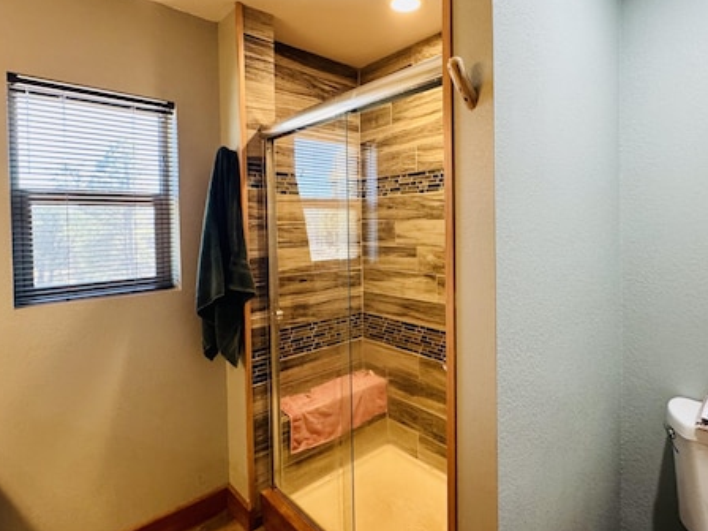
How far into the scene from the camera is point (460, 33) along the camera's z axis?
35.5 inches

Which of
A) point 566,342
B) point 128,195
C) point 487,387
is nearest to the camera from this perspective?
point 487,387

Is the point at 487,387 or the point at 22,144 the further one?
the point at 22,144

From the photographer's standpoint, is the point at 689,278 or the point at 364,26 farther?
the point at 364,26

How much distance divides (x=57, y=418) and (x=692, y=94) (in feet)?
8.39

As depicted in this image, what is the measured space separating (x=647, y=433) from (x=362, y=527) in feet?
3.96

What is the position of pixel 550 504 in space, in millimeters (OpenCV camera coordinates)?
(548, 651, 1123)

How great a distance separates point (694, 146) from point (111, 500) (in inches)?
102

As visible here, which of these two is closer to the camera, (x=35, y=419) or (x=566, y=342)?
(x=566, y=342)

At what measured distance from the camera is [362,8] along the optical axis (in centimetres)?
172

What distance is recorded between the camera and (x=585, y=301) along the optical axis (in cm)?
123

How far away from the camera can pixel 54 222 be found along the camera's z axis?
1623mm

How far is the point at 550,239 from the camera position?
105 cm

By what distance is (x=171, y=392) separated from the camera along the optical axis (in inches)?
75.4

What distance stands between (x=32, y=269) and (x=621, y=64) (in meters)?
2.32

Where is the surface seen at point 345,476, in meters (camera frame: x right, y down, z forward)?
(-0.03, 0.99, 2.01)

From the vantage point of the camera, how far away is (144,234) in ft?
5.96

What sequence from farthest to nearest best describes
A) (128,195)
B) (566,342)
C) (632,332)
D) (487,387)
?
(128,195)
(632,332)
(566,342)
(487,387)

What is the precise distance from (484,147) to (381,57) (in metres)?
1.66

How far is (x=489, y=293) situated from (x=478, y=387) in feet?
0.77

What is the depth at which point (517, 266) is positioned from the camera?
941 millimetres

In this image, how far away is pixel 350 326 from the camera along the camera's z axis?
2120 mm

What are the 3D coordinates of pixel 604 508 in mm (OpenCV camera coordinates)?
(882, 838, 1412)
